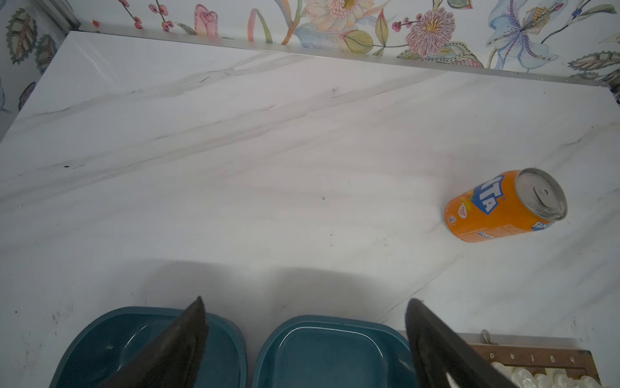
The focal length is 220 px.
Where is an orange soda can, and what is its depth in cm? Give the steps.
Position in the image: (517, 204)
Endpoints: (499, 175), (510, 235)
Apparent span = sqrt((510 - 499)^2 + (235 - 175)^2) = 61 px
Actual span: about 6.6 cm
Depth = focal length * actual span / apparent span = 220 * 6.6 / 61 = 23.8 cm
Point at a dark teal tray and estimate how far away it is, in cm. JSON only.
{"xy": [121, 332], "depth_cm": 23.9}
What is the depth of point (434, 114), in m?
0.406
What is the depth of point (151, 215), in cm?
30.5
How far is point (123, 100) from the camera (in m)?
0.368
